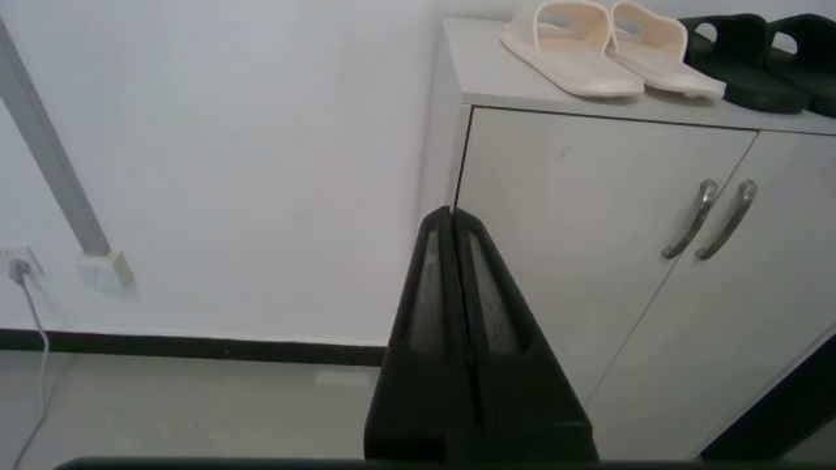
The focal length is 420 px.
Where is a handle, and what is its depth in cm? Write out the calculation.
Position in the image: (707, 196)
Edge pixels: (669, 259), (714, 182)
Size in the image = sqrt((714 - 669)^2 + (259 - 182)^2) = 89 px
True size ≈ 9.5 cm
Distance = focal length * true size / size in the image = 420 * 9.5 / 89 = 44.8 cm
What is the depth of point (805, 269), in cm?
50.4
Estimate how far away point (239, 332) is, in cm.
98.5
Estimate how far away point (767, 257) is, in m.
0.489
